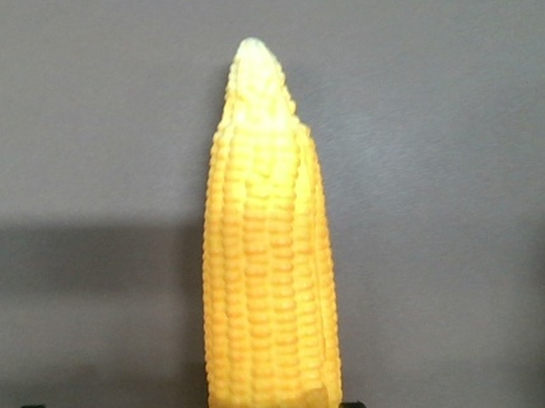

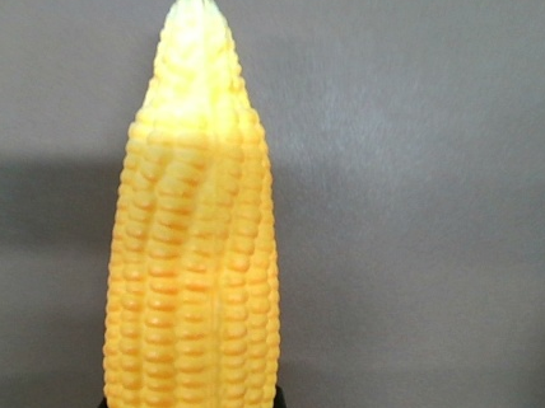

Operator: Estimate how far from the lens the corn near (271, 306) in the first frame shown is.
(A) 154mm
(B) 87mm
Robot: A
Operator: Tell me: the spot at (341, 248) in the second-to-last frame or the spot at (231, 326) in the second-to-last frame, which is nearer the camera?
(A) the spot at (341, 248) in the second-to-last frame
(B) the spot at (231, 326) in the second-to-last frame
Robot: B
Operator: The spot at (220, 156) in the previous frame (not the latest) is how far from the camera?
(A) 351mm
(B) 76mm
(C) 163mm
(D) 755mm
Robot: C
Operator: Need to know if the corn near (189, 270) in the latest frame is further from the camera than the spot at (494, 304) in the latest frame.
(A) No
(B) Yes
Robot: A
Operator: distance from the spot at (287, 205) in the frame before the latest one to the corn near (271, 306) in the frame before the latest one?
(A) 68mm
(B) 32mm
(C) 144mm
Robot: B
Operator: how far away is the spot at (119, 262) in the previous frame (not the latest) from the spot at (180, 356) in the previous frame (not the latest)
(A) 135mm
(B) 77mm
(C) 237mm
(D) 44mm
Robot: D
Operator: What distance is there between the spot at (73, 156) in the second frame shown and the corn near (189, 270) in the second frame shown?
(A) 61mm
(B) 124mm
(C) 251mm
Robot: A
